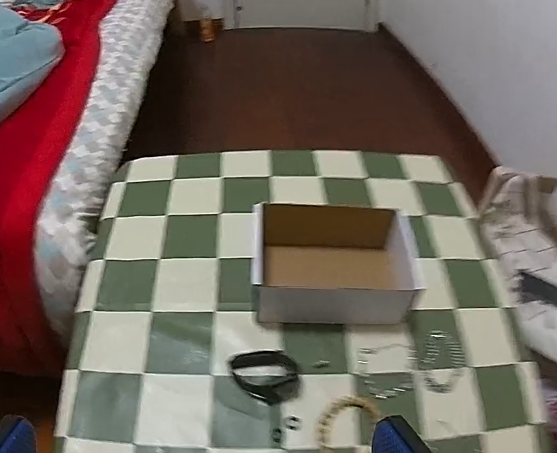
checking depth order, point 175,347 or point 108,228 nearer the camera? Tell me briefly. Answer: Looks like point 175,347.
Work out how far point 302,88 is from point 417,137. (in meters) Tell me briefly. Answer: I get 0.534 m.
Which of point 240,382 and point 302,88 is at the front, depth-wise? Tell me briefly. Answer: Point 240,382 is nearer the lens.
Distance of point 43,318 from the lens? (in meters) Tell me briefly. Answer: Roughly 0.530 m from the viewpoint.
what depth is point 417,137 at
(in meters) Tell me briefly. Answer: Maybe 1.537 m.
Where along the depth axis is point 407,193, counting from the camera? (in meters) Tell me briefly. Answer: Around 0.617 m.
